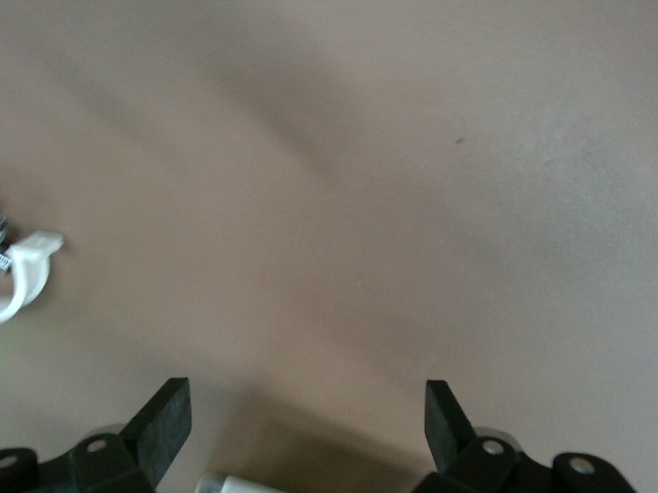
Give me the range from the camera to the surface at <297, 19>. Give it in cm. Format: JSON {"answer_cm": 21.1}
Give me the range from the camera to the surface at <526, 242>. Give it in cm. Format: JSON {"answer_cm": 26.2}
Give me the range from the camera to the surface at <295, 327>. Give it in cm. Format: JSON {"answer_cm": 32.8}
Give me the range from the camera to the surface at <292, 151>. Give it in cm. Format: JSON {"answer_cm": 25.0}
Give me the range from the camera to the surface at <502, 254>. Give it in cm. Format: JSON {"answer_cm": 26.9}
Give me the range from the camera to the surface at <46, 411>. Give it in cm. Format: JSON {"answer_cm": 44.3}
